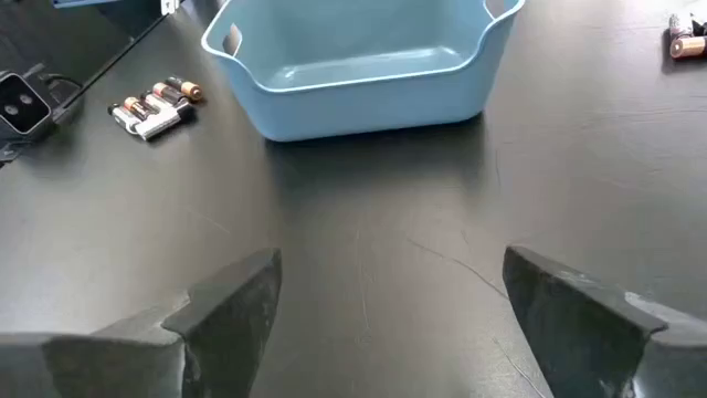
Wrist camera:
Along the viewing direction, how far away is the blue bin @ (345,66)? Roughly is fine. Reply in plain English.
Answer: The depth of the blue bin @ (345,66) is 35 centimeters.
How would the gripper need to translate, in its own coordinates, for its tips to touch the battery @ (190,88)? Roughly is fine. Reply in plain English.
Answer: The move that takes the tool tip to the battery @ (190,88), in its own frame, is 17 centimeters left, 4 centimeters up and 26 centimeters forward.
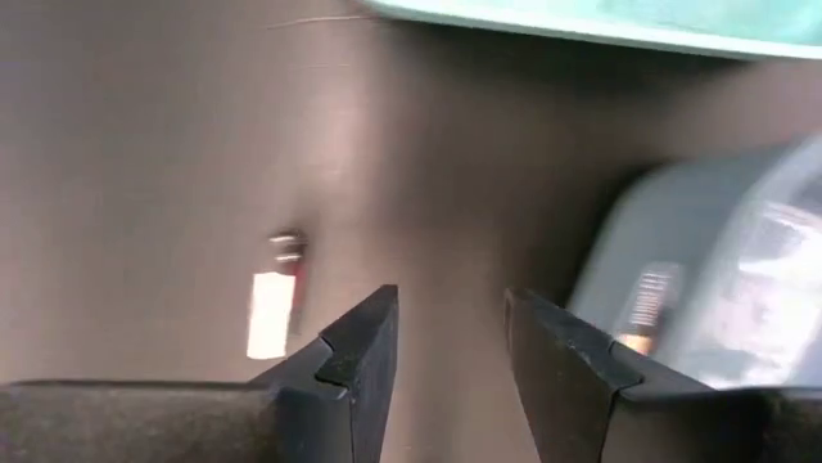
Along the viewing direction, how far away is the teal bin @ (723,27)? Roughly is fine. Reply in plain English.
Answer: The depth of the teal bin @ (723,27) is 15 centimeters.
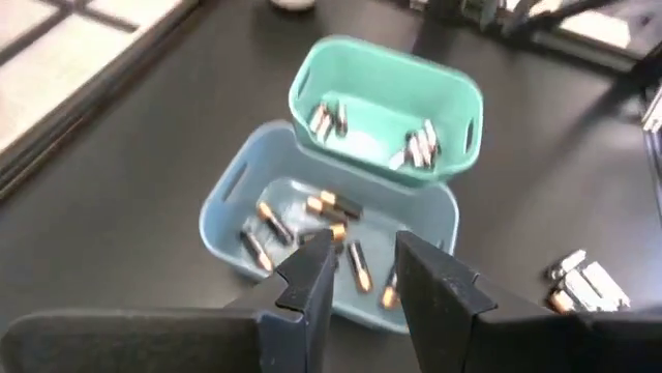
Along the viewing direction, how far away is the blue bin @ (276,172)? Roughly is fine. Reply in plain English.
Answer: The depth of the blue bin @ (276,172) is 36 centimeters.
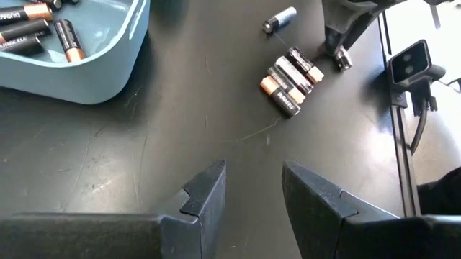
Along the viewing direction, how far away is the black AA battery @ (24,46)? Roughly is fine. Reply in plain English.
Answer: The depth of the black AA battery @ (24,46) is 19 centimeters.
